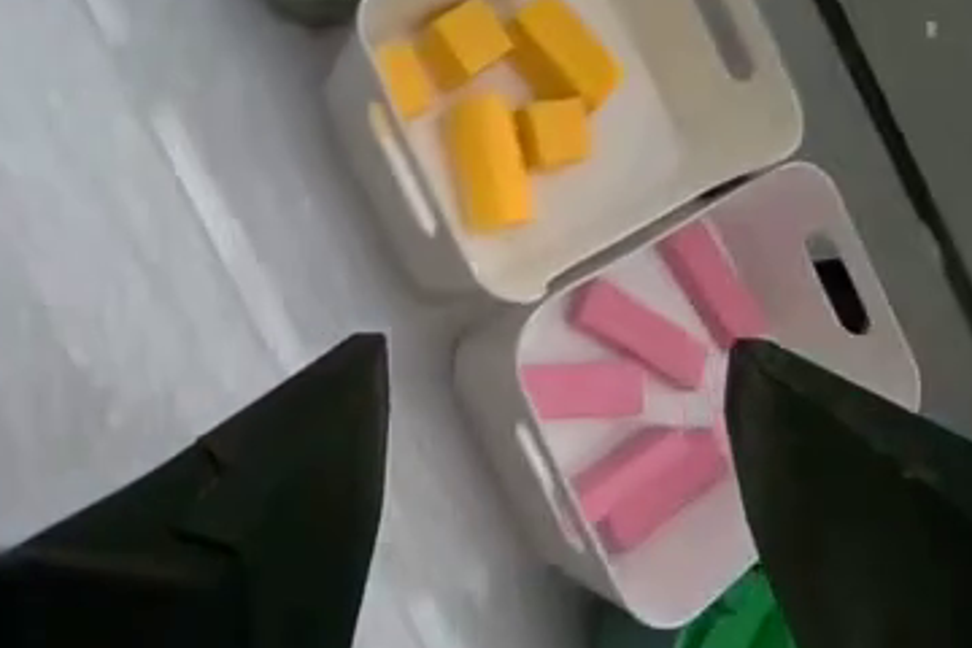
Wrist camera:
**As the frame is displayed, does the white bin @ (697, 122) sit down or up from the pink block @ (606, 311)?**
Up.

**If the gripper moves right, does it get farther from the pink block @ (606, 311)? Yes or no?**
No.

**To back the gripper away from the white bin @ (697, 122) along the image's horizontal axis, should it move left or right?**
Left.

**Would moving the gripper ahead by 18 in leave its fingertips short of the pink block @ (606, 311)? Yes or no?**
No.

